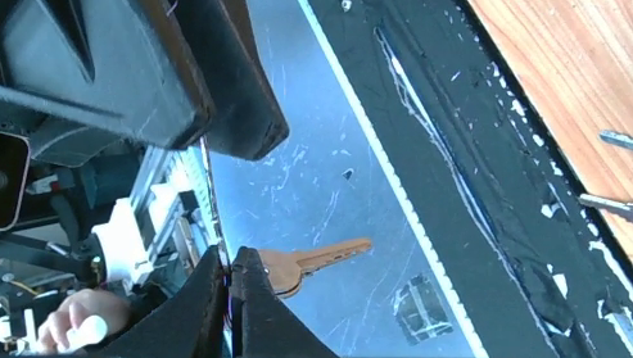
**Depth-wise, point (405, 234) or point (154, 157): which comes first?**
Point (405, 234).

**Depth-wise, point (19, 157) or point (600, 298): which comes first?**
Point (19, 157).

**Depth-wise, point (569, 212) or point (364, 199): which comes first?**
Point (569, 212).

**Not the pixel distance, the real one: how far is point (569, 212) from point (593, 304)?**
Approximately 5.4 centimetres.

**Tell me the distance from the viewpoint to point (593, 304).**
Approximately 33.0 centimetres.

